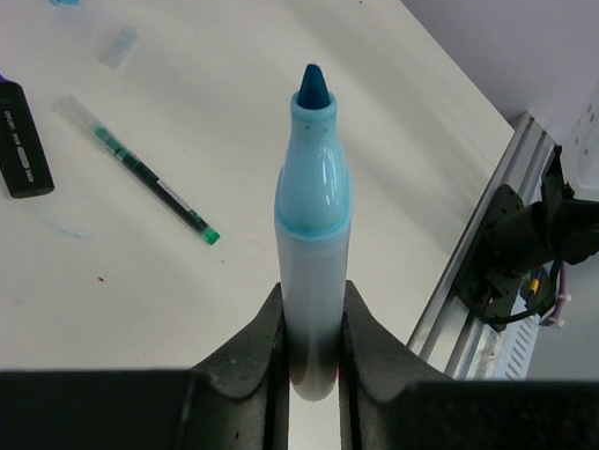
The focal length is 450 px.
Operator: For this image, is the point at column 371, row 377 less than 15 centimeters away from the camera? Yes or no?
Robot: yes
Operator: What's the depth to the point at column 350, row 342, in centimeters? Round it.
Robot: roughly 9 centimeters
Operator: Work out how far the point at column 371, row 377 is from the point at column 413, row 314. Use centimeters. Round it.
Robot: roughly 35 centimeters
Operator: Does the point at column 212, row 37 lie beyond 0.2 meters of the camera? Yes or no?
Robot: yes
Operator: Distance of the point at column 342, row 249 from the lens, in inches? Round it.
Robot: roughly 3 inches
